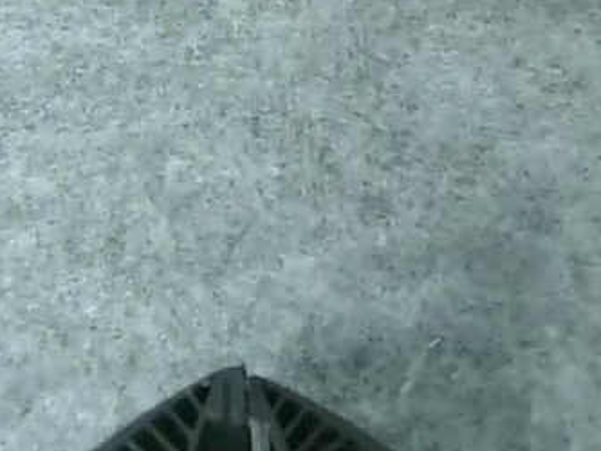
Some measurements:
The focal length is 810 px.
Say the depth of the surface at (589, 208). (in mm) 201 mm
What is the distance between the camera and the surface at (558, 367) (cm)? 18.2 cm
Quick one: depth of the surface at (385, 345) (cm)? 18.4 cm
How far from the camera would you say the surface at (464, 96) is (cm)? 21.6 cm
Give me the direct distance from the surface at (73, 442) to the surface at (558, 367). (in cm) 10.8 cm
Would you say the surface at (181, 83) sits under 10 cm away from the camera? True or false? false
